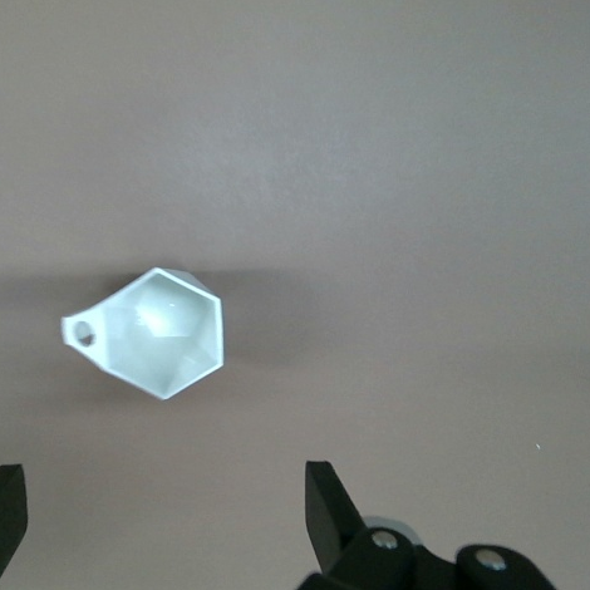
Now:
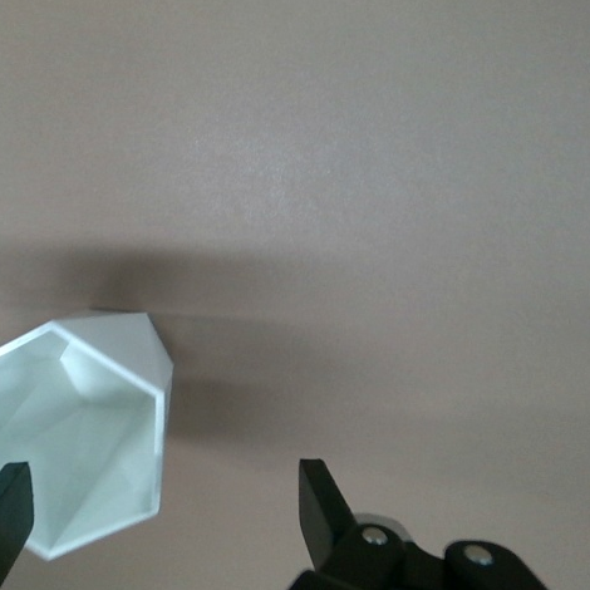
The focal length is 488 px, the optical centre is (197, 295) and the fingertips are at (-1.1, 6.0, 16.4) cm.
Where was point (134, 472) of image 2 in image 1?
[206, 344]
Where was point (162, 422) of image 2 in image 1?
[220, 317]
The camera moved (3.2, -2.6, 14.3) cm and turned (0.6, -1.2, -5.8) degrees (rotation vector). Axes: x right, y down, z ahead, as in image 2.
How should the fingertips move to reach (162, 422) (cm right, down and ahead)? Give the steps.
Same point in image 1: (220, 317)
Lens distortion: small
Corrected for the turn = (220, 317) rotated by (-0.6, 1.2, 5.8) degrees = (228, 325)
Parallax in y = 325 − 422 = -97 px
Pixels from centre = 325 − 295 = 30 px
Depth = (focal length × move down − pixels from centre × move ahead) ÷ parallax = (488 × (-2.6) − 30 × 14.3) ÷ (-97) = (-1268.8 − 429) ÷ (-97) = -1697.8 ÷ (-97) = 17.5 cm
Right of the camera = (x − centre x) × depth ÷ focal length = (162 − 197) × 17.5 ÷ 488 = -1.3 cm
Down from the camera = (y − centre y) × depth ÷ focal length = (422 − 295) × 17.5 ÷ 488 = 4.6 cm
Offset = (right, down, depth) − fingertips = (-1.3, 4.6, 17.5) − (-1.1, 6.0, 16.4) = (-0.2, -1.4, 1.1) cm
Is that point where the fingertips would close? maybe
